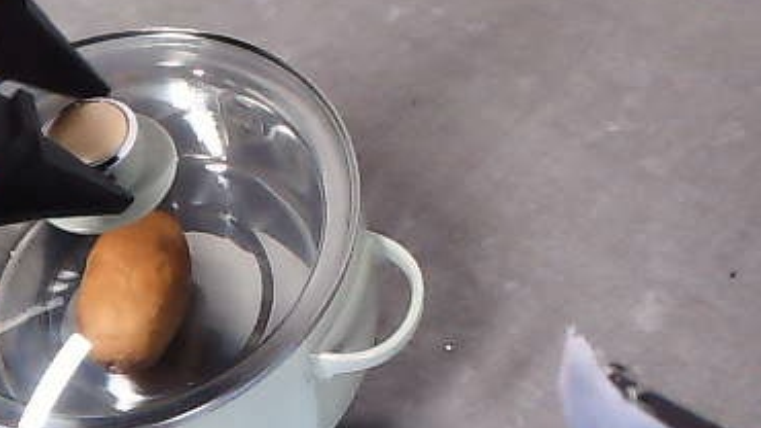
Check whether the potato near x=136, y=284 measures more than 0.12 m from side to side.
no
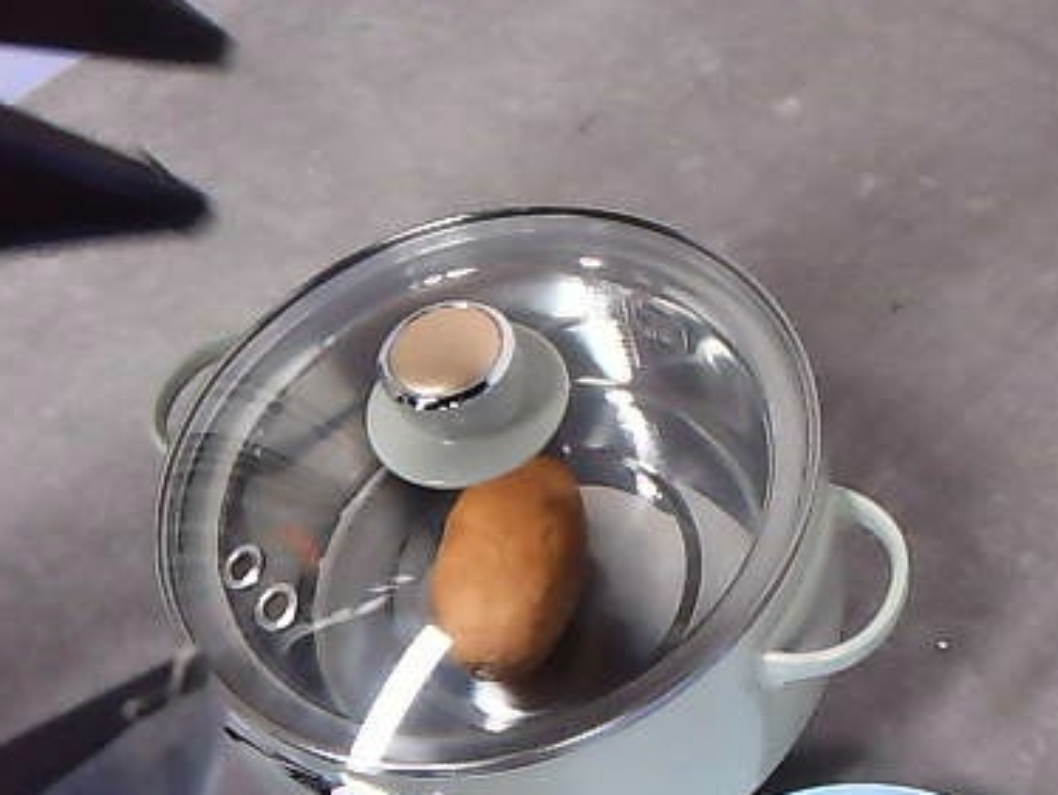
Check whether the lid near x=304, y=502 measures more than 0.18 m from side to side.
yes
